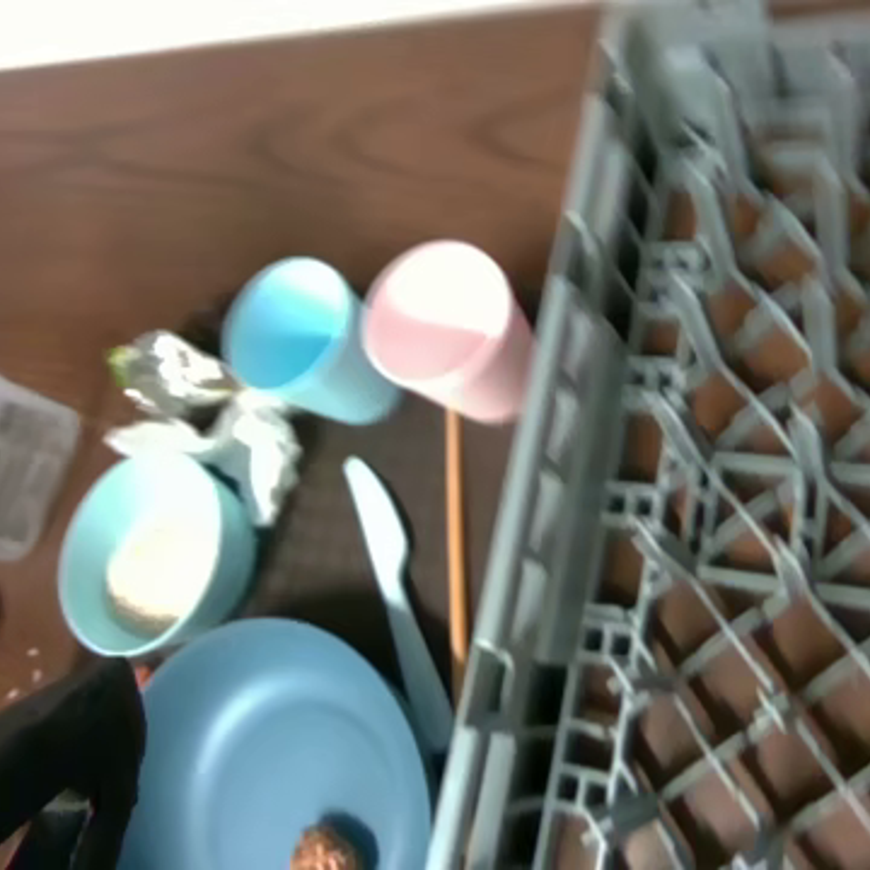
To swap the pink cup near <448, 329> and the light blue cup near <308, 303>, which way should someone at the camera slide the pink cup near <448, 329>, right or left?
Left.
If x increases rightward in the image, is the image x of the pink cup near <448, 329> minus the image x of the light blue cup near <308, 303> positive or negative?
Positive.
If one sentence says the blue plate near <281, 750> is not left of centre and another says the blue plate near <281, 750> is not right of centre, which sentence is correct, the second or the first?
The second.
